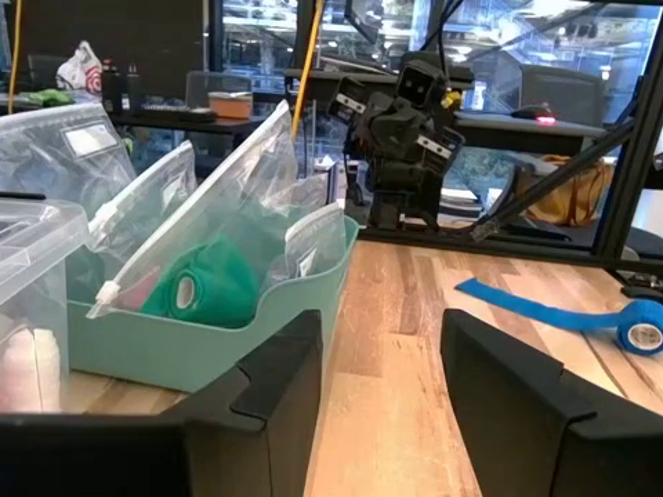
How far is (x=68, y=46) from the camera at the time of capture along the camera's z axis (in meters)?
2.699

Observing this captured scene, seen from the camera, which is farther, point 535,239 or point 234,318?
point 535,239

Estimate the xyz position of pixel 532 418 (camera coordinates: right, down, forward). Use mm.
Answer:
(28, 24, 63)

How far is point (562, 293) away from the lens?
0.603 m

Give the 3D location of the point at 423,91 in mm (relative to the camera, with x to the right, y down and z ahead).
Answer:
(114, -195, 558)

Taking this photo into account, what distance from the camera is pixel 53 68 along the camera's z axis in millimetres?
2655

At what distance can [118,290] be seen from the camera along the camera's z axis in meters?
0.308

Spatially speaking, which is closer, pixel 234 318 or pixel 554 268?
pixel 234 318

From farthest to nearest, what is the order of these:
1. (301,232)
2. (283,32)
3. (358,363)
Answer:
(283,32) → (358,363) → (301,232)

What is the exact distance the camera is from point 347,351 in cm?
41.8

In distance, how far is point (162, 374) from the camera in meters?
0.343

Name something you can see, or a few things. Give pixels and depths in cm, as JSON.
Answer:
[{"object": "small roll", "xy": [644, 327], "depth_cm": 47.6}]

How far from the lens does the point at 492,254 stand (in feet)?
2.393

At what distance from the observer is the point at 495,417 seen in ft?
0.244

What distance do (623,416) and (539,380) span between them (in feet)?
0.040

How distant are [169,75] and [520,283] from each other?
280.3 cm

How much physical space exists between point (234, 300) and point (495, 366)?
1.042 ft

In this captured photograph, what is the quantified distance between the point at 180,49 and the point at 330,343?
2893mm
